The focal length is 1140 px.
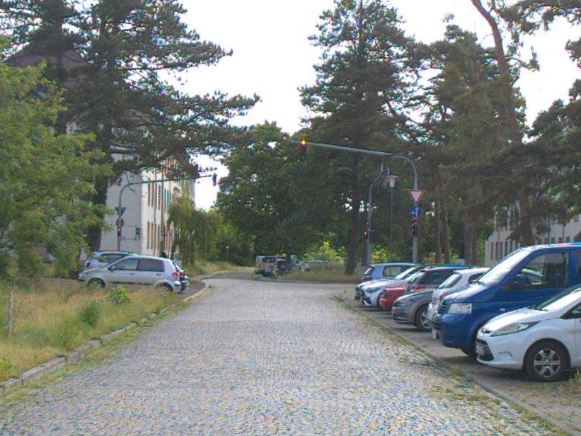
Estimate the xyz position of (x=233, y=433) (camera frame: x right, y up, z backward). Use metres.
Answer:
(-0.51, -1.84, -10.19)

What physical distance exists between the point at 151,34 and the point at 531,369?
4791cm

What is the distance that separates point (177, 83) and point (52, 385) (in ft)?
167

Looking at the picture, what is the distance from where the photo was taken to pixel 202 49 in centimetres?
6521

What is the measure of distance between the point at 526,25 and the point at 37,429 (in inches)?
1380

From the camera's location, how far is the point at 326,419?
11.3 m

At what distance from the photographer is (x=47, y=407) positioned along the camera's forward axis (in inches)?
492

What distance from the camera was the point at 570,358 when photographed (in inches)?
651

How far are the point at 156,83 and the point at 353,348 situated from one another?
154 ft

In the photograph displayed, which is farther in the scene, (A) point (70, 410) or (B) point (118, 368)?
(B) point (118, 368)

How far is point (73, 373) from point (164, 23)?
1862 inches

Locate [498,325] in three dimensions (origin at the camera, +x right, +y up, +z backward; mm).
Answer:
(3084, -1516, -16886)

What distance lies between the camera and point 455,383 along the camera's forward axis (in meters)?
16.2

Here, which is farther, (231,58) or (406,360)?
(231,58)

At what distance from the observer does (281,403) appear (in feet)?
41.1

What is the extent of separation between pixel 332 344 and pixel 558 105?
26.0 metres

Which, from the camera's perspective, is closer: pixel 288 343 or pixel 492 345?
pixel 492 345

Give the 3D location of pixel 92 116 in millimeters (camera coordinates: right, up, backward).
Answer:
(-10070, 4912, -58281)

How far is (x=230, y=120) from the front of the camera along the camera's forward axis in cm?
6316

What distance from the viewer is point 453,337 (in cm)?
1895

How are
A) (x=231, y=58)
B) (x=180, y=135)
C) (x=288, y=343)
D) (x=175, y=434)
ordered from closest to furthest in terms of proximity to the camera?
(x=175, y=434)
(x=288, y=343)
(x=180, y=135)
(x=231, y=58)

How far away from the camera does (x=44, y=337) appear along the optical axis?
62.0 feet

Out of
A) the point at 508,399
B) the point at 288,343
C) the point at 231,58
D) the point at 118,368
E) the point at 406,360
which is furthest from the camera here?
the point at 231,58
